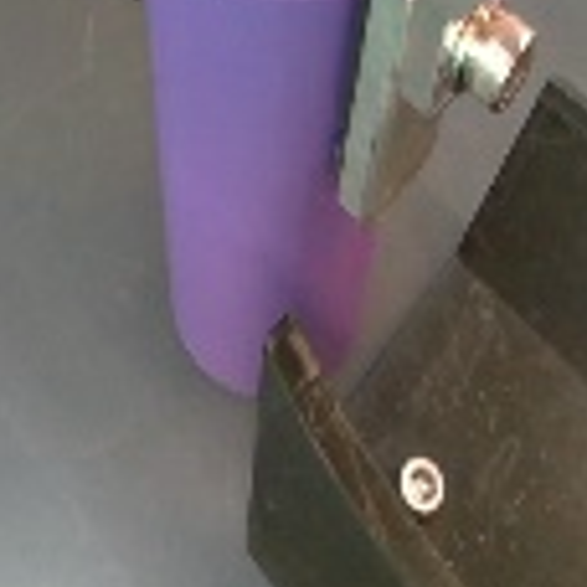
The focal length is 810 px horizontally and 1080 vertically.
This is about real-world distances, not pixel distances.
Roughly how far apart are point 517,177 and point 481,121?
40 millimetres

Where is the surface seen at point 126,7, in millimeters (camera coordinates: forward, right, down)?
(242, -52, -66)

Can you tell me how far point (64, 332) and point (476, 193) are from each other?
114 millimetres

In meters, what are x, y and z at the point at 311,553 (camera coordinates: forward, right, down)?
(0.151, 0.003, 0.035)

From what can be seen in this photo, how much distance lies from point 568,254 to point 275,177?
84 millimetres

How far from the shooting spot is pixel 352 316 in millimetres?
197

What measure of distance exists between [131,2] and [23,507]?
0.122 m

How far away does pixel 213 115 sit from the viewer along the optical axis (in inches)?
5.54

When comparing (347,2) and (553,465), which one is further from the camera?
(553,465)

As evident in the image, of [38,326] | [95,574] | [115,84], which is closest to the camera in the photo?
[95,574]

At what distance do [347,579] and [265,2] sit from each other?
74 millimetres

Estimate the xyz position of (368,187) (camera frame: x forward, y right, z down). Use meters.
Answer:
(0.138, 0.012, -0.014)

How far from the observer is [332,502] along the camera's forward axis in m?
0.131

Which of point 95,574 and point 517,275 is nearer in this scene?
point 95,574

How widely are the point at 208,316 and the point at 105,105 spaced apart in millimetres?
72

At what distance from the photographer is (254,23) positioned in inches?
4.86

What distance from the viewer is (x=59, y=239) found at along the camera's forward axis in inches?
8.24

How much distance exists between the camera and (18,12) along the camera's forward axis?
238mm

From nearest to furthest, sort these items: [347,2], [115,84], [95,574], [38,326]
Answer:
[347,2] < [95,574] < [38,326] < [115,84]

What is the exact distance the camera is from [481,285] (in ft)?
0.679

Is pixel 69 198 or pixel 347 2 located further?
pixel 69 198

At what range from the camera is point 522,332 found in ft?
0.666

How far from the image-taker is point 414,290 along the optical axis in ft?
0.699
